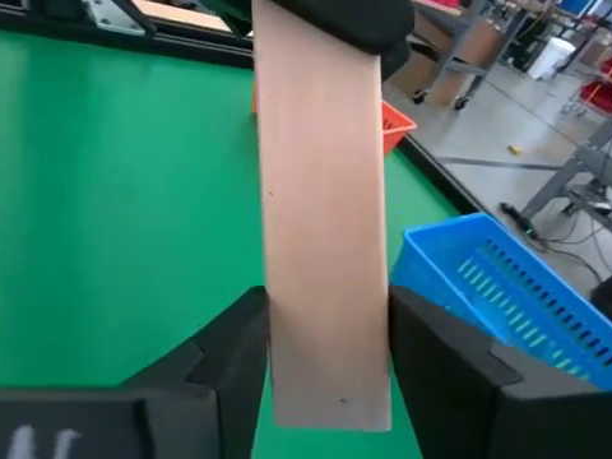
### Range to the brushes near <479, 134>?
I can't spot any brushes.

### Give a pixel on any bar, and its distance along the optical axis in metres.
<324, 218>, 0.10 meters

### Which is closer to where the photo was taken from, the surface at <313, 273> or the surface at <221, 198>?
the surface at <313, 273>

